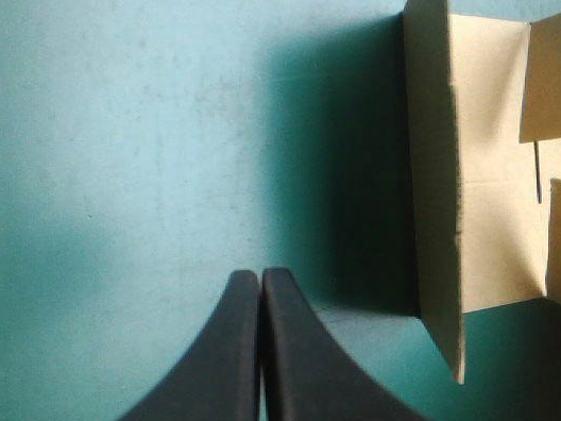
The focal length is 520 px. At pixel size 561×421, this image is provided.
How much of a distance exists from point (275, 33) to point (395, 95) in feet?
0.28

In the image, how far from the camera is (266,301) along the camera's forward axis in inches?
3.98

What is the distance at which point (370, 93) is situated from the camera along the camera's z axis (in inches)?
12.12

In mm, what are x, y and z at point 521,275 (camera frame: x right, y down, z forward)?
(157, 42, 359)

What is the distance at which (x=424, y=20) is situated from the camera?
0.28m

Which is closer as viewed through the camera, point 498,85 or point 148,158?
point 148,158

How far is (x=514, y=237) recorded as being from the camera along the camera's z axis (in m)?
0.36

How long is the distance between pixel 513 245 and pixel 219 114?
8.53 inches

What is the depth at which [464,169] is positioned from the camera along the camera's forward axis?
34.0cm

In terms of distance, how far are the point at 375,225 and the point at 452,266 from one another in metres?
0.06

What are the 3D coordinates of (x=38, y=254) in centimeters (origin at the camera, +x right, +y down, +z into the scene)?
(-10.5, 1.9, 22.6)

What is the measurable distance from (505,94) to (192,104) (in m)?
0.22

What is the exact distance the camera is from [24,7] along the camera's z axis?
0.22m

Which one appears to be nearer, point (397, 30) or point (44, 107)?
point (44, 107)

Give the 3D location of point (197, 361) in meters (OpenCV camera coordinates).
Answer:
(-0.013, 0.023, 0.081)

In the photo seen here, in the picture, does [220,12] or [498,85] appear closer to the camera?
[220,12]

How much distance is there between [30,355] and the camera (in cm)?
22.6

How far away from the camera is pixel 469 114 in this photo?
342 mm

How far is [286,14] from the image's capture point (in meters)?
0.28

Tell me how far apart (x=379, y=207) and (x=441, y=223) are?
0.04m

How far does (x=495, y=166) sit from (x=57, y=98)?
0.27 m
